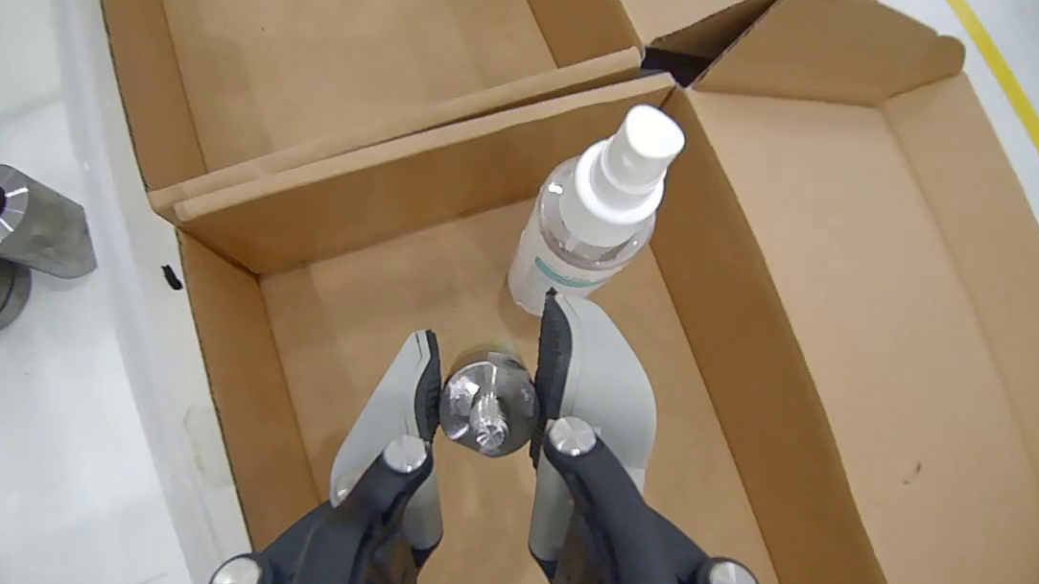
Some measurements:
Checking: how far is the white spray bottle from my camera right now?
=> 5.1 inches
